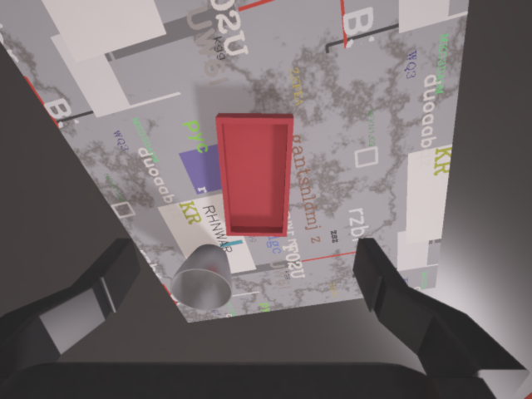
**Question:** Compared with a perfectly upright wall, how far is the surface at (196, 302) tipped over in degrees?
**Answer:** ~9°

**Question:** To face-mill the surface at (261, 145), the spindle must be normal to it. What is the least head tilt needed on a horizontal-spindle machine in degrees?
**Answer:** ~90°

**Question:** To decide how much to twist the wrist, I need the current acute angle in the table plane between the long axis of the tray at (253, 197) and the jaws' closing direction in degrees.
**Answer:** ~89°

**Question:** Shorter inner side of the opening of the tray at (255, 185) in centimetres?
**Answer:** ~4.0 centimetres

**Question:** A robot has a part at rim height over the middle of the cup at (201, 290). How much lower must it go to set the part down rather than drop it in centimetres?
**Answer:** ~3.4 centimetres

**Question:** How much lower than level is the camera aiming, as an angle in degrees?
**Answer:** ~58°

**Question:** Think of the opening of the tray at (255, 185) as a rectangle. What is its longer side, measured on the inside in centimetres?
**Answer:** ~8.4 centimetres

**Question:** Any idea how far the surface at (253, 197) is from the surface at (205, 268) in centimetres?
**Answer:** ~6.2 centimetres

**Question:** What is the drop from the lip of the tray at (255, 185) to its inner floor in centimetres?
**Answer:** ~0.8 centimetres

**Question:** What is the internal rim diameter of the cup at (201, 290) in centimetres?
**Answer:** ~4.5 centimetres

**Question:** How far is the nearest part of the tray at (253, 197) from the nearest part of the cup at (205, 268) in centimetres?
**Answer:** ~1.9 centimetres

